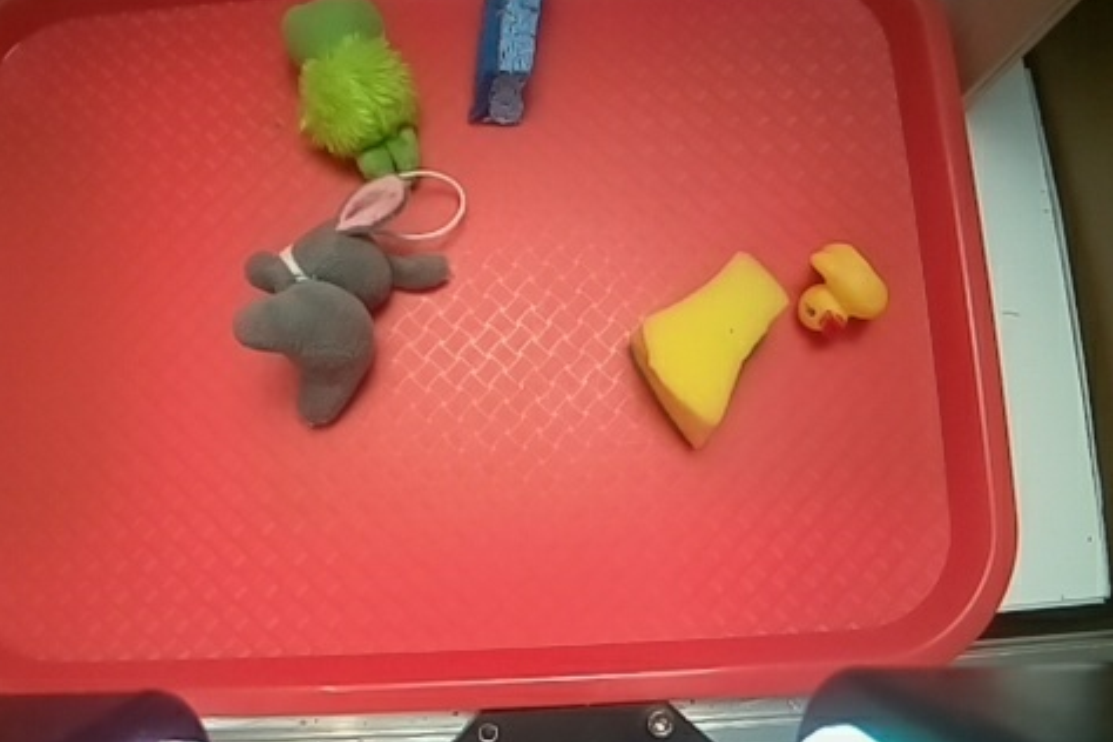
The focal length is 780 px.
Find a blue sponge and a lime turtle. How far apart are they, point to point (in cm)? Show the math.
Blue sponge: pixel (510, 22), depth ~ 27.9 cm
Lime turtle: pixel (351, 83), depth ~ 27.1 cm
Offset across the image ~ 6.3 cm
Depth offset = 27.9 - 27.1 = 0.8 cm
Distance = sqrt(offset across the image**2 + depth offset**2) = sqrt(6.3**2 + 0.8**2) = 6.4 cm
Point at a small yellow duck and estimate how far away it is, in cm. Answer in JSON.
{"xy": [844, 289], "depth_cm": 27.1}
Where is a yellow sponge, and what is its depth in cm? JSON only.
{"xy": [707, 343], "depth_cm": 27.0}
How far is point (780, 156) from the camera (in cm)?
29.8
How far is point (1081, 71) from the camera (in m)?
0.28
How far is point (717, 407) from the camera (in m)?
0.27
